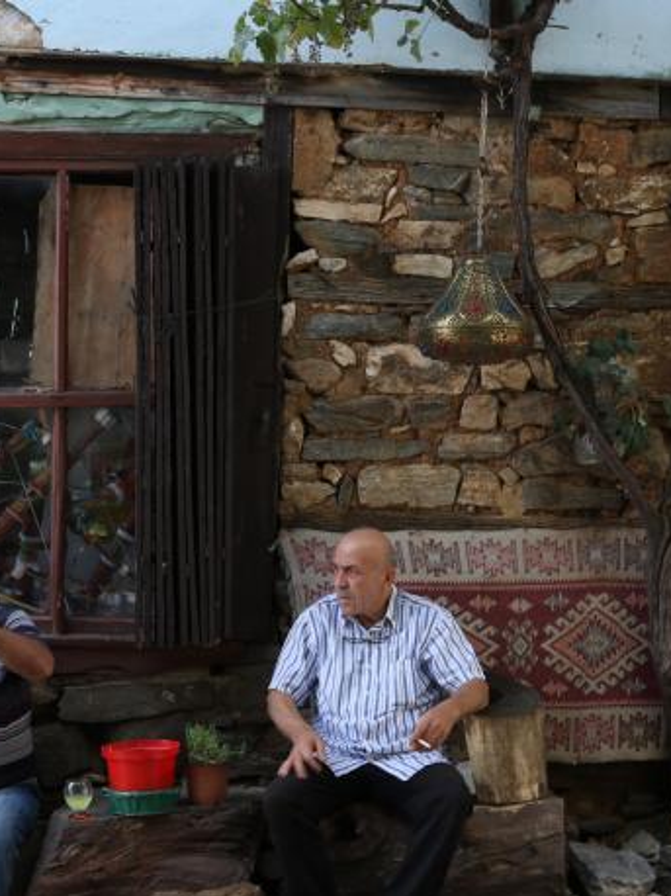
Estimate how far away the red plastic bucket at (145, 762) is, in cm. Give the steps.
Endpoints: (101, 753), (180, 753)
Physical span ≈ 22.2 cm
Span in pixels = 180 - 101 = 79 px
Focal length ≈ 1460 px
Distance = focal length * physical span / span in pixels = 1460 * 22.2 / 79 = 410.3 cm
